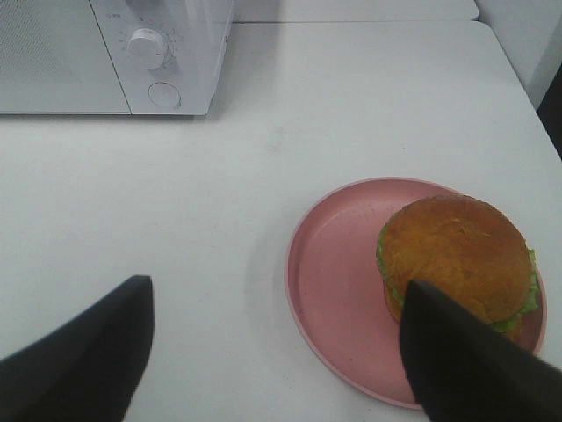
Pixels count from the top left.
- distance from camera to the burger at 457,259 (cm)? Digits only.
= 27.9
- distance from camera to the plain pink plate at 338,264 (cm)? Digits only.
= 38.7
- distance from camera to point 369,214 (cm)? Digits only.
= 42.1
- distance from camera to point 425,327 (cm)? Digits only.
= 10.9
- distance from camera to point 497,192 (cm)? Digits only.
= 44.4
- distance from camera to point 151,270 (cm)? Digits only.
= 40.0
